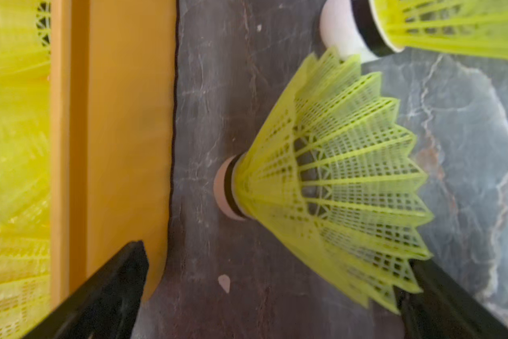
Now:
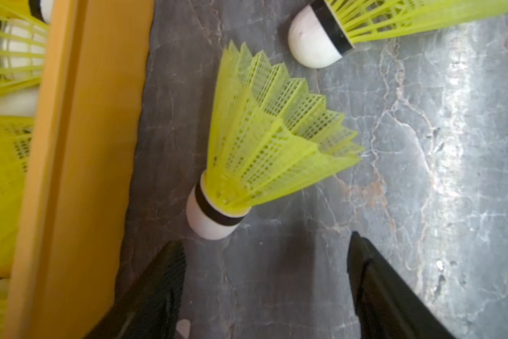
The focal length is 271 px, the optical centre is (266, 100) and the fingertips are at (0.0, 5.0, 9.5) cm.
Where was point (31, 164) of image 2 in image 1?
[51, 123]
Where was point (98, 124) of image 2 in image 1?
[120, 88]
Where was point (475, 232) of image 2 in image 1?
out of view
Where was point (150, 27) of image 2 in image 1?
out of view
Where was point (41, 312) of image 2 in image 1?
[85, 254]
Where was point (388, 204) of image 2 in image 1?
[446, 177]
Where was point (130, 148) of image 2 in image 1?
[165, 113]
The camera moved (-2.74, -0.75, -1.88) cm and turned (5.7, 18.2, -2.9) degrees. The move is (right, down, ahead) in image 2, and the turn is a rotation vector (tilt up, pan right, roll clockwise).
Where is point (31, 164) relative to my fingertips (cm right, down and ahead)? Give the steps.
In image 1: (51, 123)
Lens distortion: small
Corrected for the turn = (51, 123) rotated by (-5.7, -18.2, 2.9) degrees = (-154, 148)
Parallax in x = -154 - 31 = -185 px
Pixels from centre = -154 - 266 = -420 px
Depth = (focal length × move right - pixels from centre × move ahead) / parallax = (271 × (-2.74) - (-420) × (-1.88)) / (-185) = (-742.54 - 789.6) / (-185) = -1532.14 / (-185) = 8.3 cm
Right of the camera = (x - centre x) × depth / focal length = (31 - 266) × 8.3 / 271 = -7.2 cm
Down from the camera = (y - centre y) × depth / focal length = (164 - 100) × 8.3 / 271 = 2.0 cm
From the fingertips = (right, down, depth) - fingertips = (-7.2, 2.0, 8.3) - (0.0, 5.0, 9.5) = (-7.2, -3.0, -1.2) cm
Between the fingers? no
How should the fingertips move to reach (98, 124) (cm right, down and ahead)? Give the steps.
In image 1: (120, 88)
Lens distortion: small
Corrected for the turn = (120, 88) rotated by (-5.7, -18.2, 2.9) degrees = (-19, 104)
Parallax in x = -19 - 98 = -117 px
Pixels from centre = -19 - 266 = -285 px
Depth = (focal length × move right - pixels from centre × move ahead) / parallax = (271 × (-2.74) - (-285) × (-1.88)) / (-117) = (-742.54 - 535.8) / (-117) = -1278.34 / (-117) = 10.9 cm
Right of the camera = (x - centre x) × depth / focal length = (98 - 266) × 10.9 / 271 = -6.8 cm
Down from the camera = (y - centre y) × depth / focal length = (124 - 100) × 10.9 / 271 = 1.0 cm
From the fingertips = (right, down, depth) - fingertips = (-6.8, 1.0, 10.9) - (0.0, 5.0, 9.5) = (-6.8, -4.0, 1.4) cm
Between the fingers? no
